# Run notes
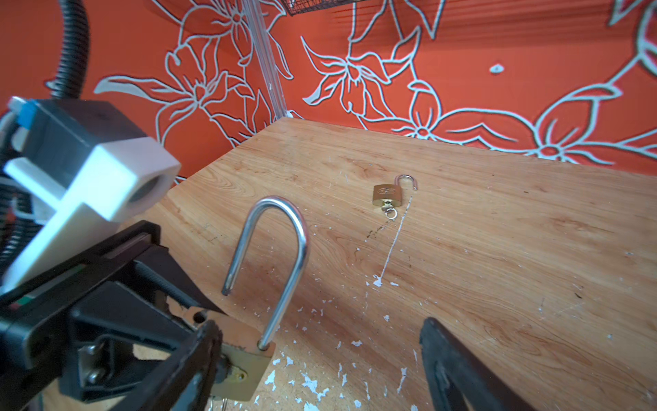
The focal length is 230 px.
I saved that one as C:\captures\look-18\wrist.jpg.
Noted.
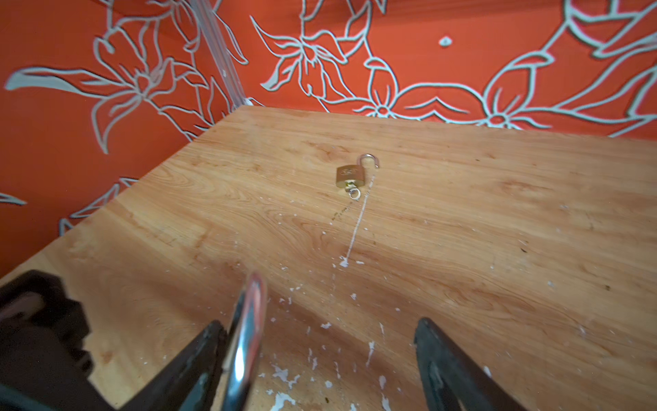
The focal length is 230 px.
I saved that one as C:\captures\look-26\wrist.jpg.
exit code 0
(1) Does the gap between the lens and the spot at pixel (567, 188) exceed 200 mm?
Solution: yes
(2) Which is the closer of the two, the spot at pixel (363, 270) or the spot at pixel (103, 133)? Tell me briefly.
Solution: Going with the spot at pixel (363, 270).
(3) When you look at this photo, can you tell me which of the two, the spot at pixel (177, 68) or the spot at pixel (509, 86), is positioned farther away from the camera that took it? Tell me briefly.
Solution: the spot at pixel (177, 68)
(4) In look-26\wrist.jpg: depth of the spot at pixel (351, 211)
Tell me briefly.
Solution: About 367 mm from the camera.
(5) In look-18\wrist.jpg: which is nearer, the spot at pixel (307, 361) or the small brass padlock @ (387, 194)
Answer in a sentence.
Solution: That's the spot at pixel (307, 361).
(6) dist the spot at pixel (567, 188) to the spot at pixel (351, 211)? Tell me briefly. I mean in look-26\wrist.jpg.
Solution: Close to 297 mm.
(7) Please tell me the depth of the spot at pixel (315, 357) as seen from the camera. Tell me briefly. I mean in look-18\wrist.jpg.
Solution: 259 mm, roughly.
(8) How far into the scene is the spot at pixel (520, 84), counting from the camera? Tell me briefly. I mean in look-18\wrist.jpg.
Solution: Close to 407 mm.
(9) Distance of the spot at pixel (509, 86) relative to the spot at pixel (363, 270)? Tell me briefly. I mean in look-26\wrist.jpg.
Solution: Estimated: 413 mm.
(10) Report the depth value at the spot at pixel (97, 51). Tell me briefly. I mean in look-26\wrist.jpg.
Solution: 499 mm.
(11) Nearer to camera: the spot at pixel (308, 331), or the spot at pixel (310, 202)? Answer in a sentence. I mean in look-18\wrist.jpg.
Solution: The closer one is the spot at pixel (308, 331).
